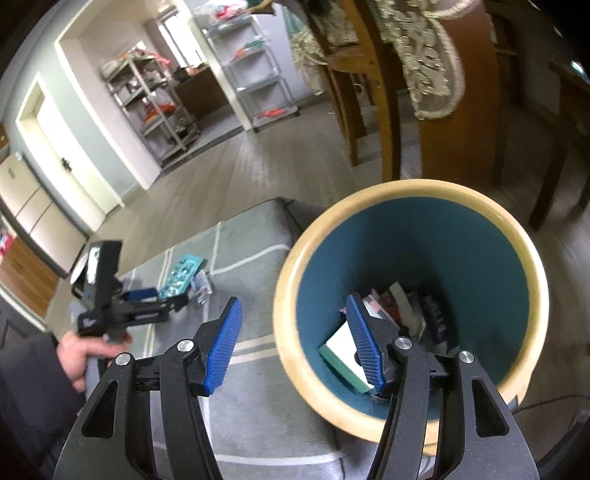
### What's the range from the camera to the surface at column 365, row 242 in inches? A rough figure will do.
11 inches.

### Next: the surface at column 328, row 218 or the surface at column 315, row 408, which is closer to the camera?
The surface at column 315, row 408.

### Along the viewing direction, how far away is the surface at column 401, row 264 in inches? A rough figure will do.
13 inches.

